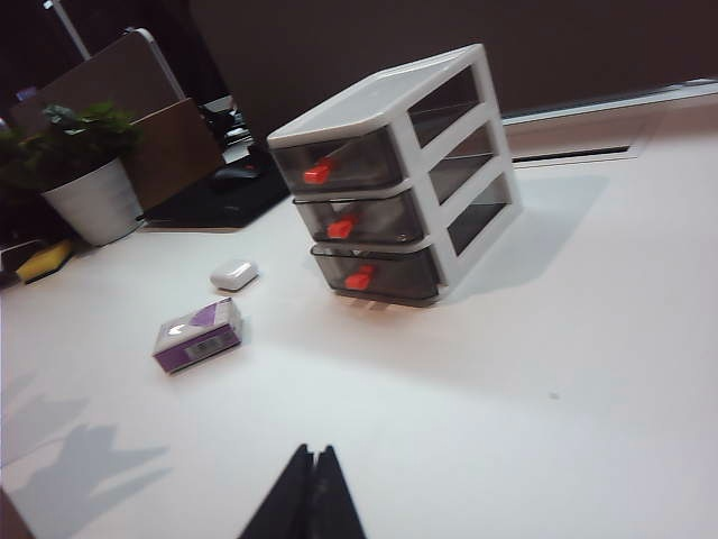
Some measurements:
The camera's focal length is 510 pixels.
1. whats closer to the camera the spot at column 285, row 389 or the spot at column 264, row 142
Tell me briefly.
That would be the spot at column 285, row 389.
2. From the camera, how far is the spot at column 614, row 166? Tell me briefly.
Depth: 50.4 cm.
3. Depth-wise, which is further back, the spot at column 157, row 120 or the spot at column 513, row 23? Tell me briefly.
That would be the spot at column 157, row 120.
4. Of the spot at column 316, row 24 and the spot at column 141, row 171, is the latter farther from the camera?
Yes.
